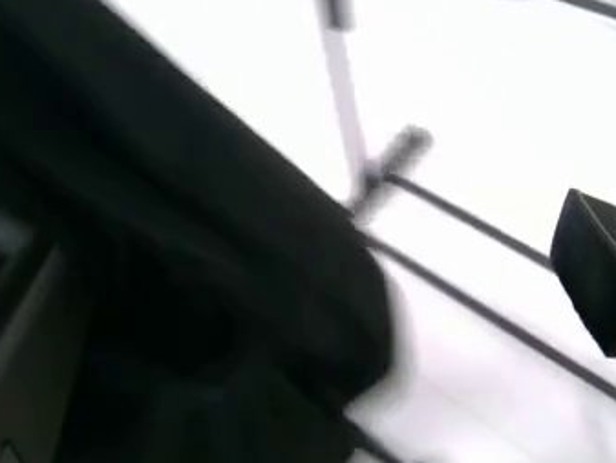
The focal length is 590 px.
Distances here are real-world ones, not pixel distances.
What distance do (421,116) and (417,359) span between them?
21.31 inches

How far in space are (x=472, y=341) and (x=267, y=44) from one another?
0.889m

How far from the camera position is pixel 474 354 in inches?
40.59

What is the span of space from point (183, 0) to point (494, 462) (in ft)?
4.530

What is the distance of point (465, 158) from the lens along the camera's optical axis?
1.225 meters

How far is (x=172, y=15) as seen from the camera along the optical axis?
5.311ft

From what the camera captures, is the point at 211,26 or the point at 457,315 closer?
the point at 457,315

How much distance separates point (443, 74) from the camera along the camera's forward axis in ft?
4.410

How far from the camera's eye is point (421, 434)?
38.70 inches

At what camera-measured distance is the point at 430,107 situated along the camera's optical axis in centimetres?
130.5

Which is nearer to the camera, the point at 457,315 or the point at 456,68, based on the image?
the point at 457,315

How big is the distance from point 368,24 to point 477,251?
66.6 centimetres

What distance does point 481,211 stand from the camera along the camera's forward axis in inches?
45.62

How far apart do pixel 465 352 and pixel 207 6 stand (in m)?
1.141

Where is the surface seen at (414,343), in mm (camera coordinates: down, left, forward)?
(196, -186, 1057)

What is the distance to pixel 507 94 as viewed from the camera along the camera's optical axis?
1.282 meters

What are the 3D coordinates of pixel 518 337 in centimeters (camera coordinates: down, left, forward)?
(18.2, -36.0, 102.9)

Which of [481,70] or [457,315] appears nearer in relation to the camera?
[457,315]

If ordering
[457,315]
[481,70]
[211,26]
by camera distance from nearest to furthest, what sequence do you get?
[457,315], [481,70], [211,26]

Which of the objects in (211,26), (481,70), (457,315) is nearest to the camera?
(457,315)

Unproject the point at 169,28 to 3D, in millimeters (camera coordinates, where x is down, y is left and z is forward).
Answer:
(-551, 377, 1596)

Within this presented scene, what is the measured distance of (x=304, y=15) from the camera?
152.2cm

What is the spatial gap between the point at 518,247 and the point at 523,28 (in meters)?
0.564
